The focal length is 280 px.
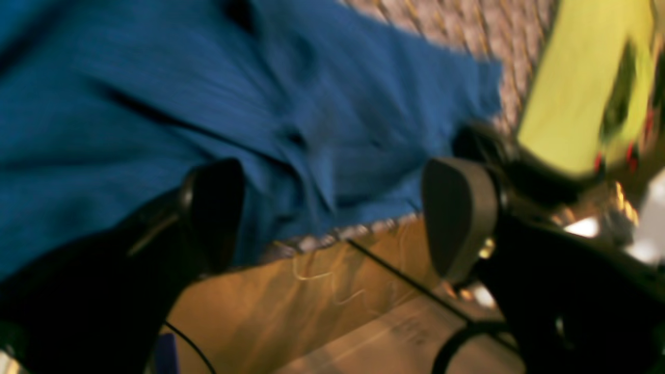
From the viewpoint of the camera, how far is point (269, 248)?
0.188 meters

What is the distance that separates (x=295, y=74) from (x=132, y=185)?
4.12 inches

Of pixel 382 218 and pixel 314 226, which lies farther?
pixel 382 218

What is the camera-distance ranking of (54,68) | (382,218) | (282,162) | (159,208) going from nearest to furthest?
(159,208), (54,68), (282,162), (382,218)

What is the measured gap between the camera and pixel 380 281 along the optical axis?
164.4cm

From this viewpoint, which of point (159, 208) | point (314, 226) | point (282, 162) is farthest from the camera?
point (314, 226)

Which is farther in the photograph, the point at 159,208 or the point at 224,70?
the point at 224,70

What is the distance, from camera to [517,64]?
11.88 inches

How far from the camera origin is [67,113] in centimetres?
11.4

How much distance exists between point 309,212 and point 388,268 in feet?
5.098

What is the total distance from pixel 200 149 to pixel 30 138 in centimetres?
6.2

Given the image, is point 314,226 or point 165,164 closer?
point 165,164

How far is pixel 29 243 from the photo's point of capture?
0.114 metres

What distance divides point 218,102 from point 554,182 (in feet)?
0.649

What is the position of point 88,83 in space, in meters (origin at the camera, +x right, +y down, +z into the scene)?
(-0.104, -0.045, 0.117)

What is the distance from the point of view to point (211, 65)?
138mm

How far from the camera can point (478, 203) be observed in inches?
2.84

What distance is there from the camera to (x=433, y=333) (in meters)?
1.875

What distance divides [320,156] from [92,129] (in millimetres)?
117

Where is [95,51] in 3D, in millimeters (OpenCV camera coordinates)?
(-100, -57, 115)

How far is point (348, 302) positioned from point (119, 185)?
1553mm

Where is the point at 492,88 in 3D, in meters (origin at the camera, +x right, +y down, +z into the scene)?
(0.146, -0.096, 0.266)

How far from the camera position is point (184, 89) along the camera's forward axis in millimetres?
135
